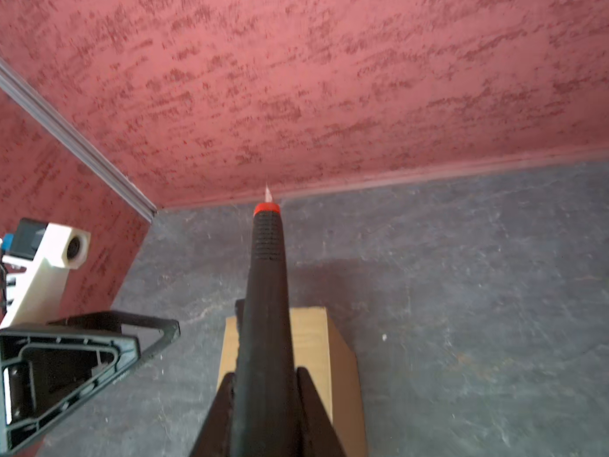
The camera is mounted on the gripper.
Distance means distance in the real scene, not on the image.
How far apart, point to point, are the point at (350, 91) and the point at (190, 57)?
About 10.9 inches
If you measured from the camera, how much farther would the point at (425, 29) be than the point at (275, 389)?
About 13.8 inches
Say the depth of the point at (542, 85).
About 18.3 inches
